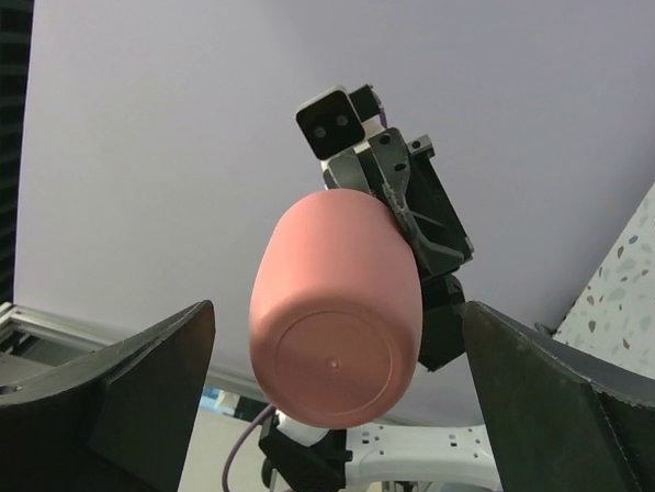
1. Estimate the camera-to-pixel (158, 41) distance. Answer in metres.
0.611m
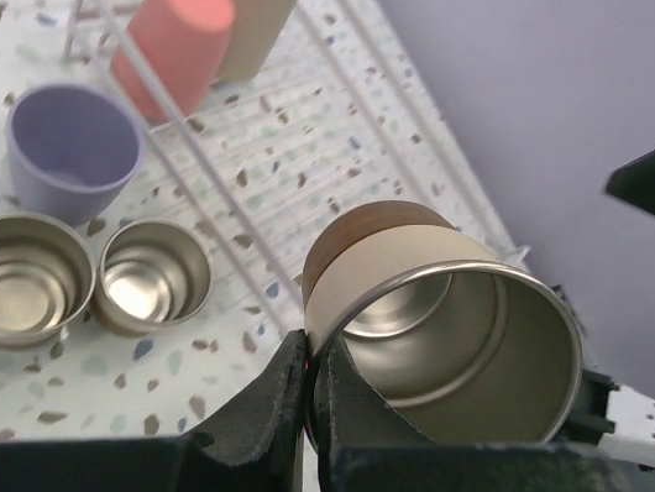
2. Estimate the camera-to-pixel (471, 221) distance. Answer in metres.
0.702m
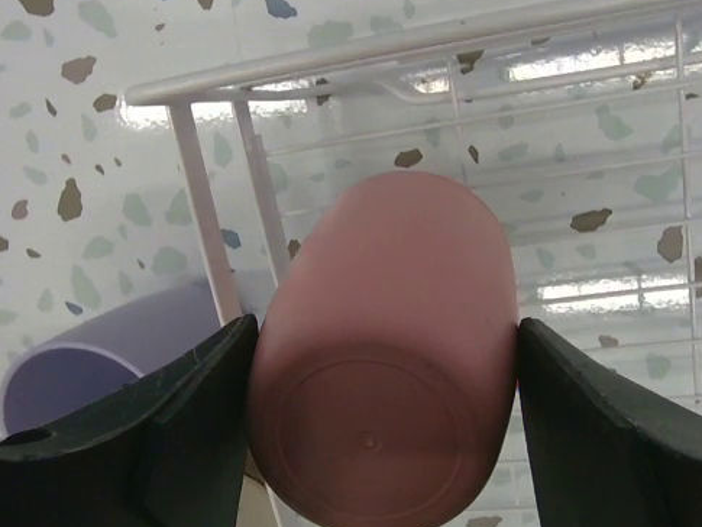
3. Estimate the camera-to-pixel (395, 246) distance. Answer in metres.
0.135m
